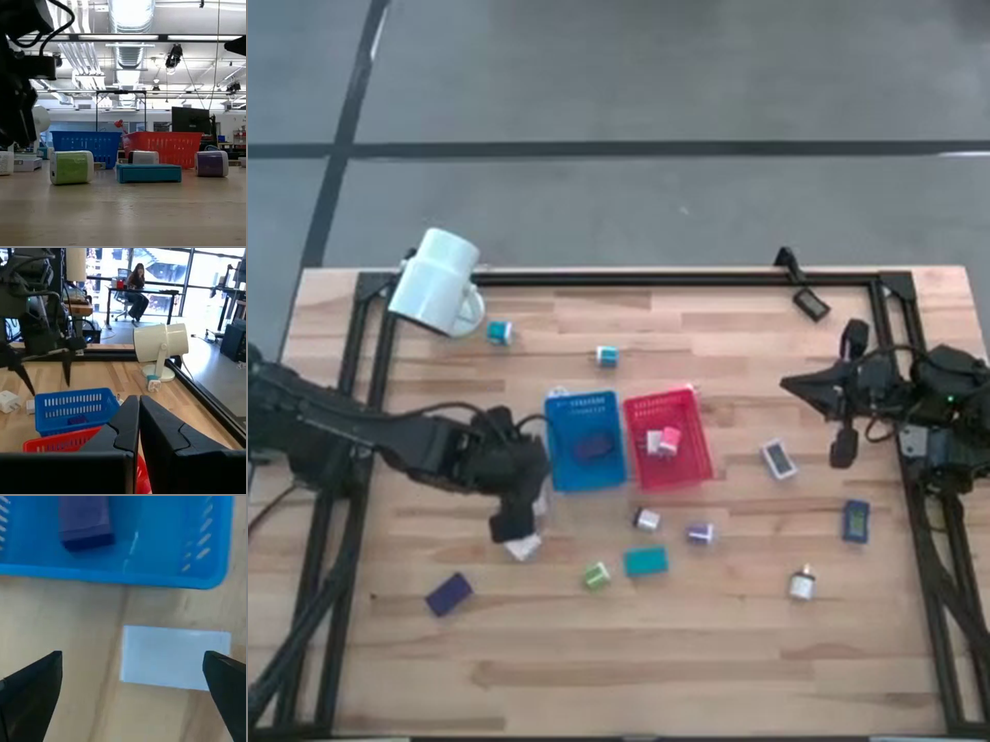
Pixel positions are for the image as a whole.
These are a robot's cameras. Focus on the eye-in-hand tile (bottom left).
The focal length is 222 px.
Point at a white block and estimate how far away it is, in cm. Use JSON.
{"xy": [174, 658], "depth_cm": 14.0}
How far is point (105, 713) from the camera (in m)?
0.150
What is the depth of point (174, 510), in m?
0.149
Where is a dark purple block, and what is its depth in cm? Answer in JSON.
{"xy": [85, 521], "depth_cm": 14.2}
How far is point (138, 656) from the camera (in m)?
0.142
